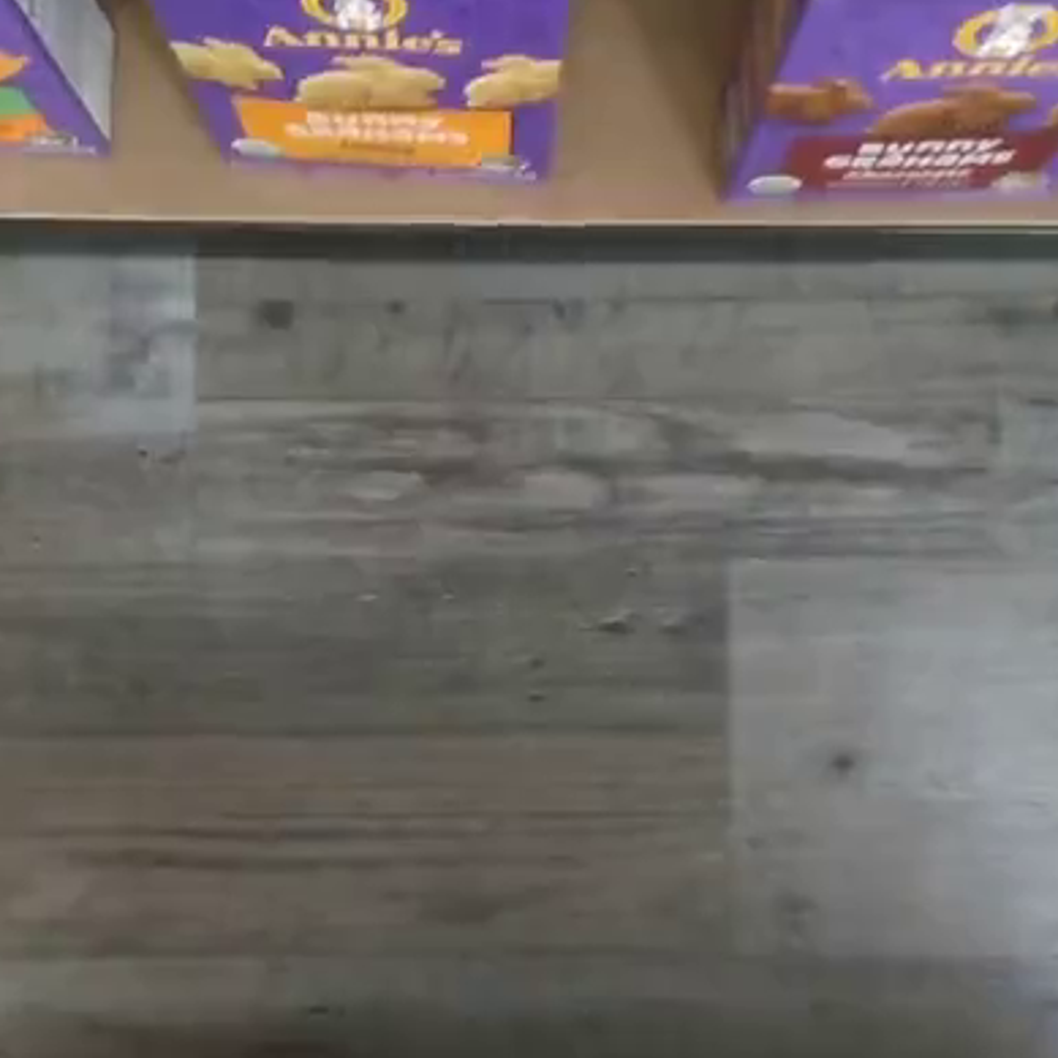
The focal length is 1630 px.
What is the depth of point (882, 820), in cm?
75.2
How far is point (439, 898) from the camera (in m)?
0.751
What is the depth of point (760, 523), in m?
0.759
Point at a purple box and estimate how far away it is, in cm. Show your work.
Position in the image: (403, 69)
Edge pixels: (189, 76), (561, 76)
Span in pixels = 561 - 189 = 372 px
Actual span ≈ 13.5 cm
Distance = focal length × actual span / span in pixels = 1630 × 13.5 / 372 = 59.2 cm
